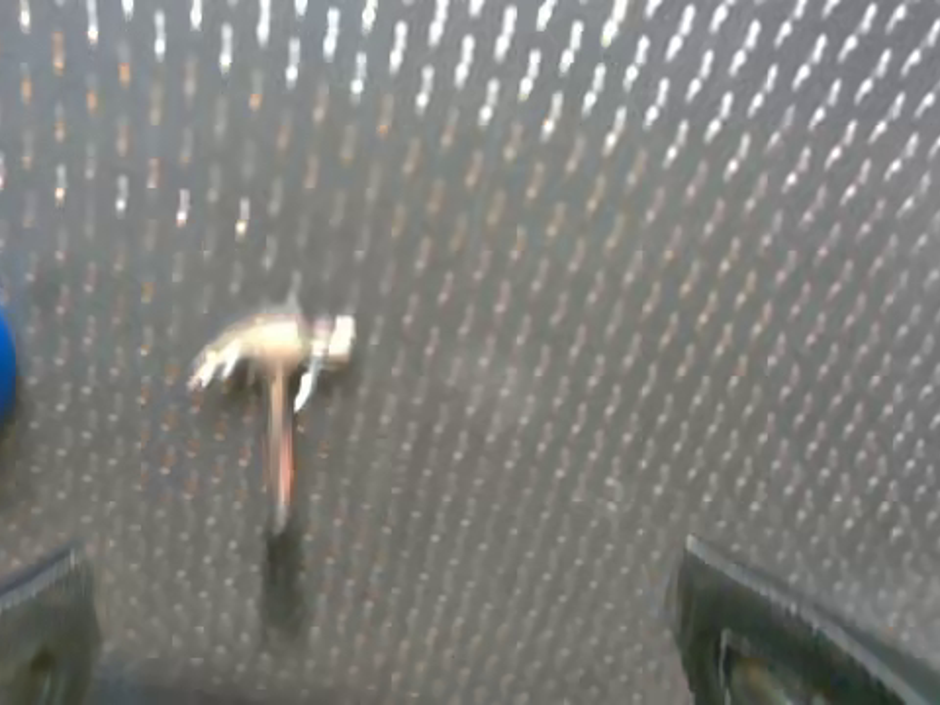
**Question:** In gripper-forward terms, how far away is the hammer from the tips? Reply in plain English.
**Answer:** Approximately 178 mm.

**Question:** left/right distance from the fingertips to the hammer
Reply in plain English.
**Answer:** 52 mm to the left or so.

